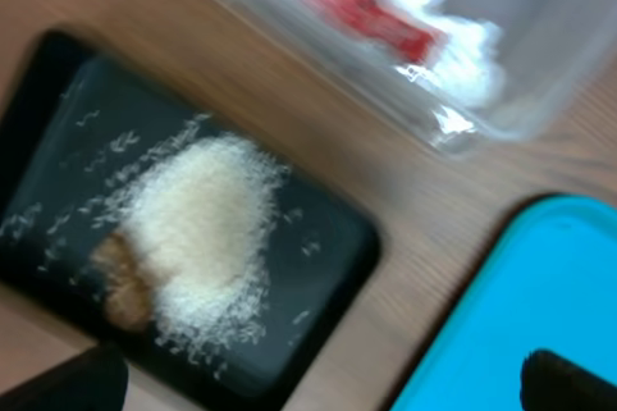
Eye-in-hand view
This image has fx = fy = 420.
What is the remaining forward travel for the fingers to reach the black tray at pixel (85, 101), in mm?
about 244 mm
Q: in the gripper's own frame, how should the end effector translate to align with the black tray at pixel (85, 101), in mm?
left by 181 mm, then up by 16 mm
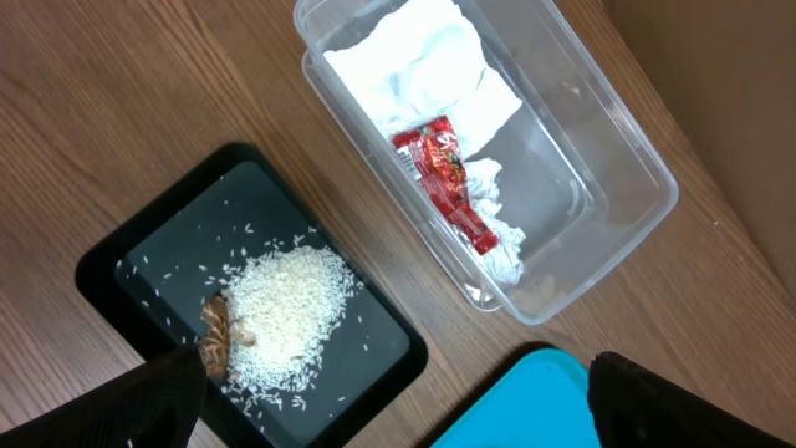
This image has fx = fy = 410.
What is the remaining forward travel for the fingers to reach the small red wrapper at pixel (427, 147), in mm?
about 303 mm
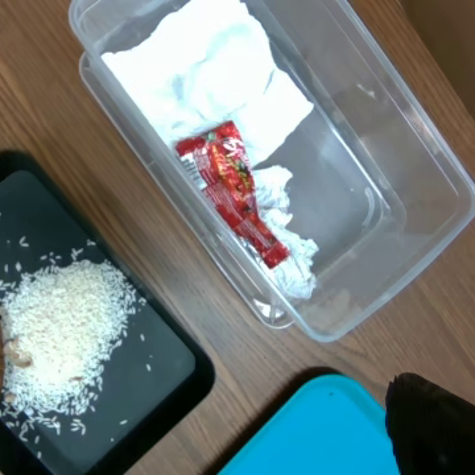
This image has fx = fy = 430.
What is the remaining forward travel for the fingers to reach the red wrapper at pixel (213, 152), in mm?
about 302 mm
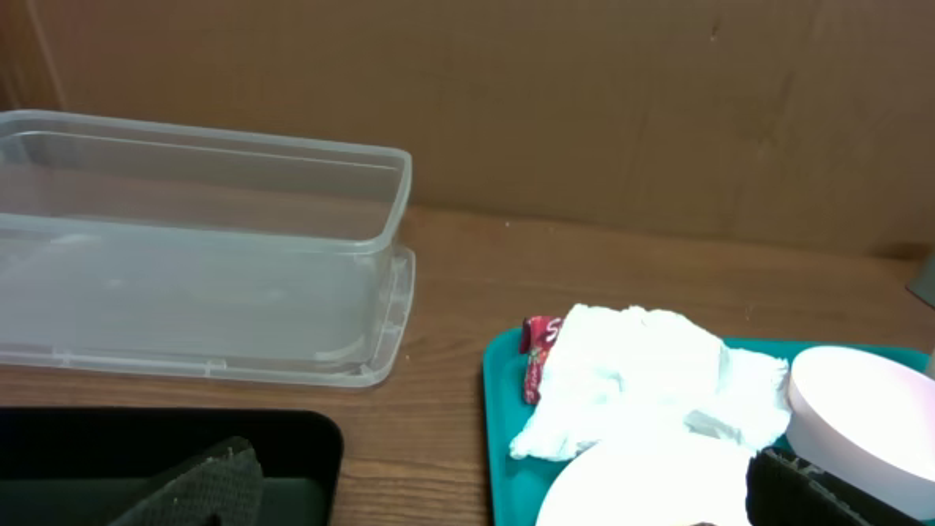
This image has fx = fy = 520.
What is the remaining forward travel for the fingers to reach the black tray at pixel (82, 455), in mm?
about 116 mm
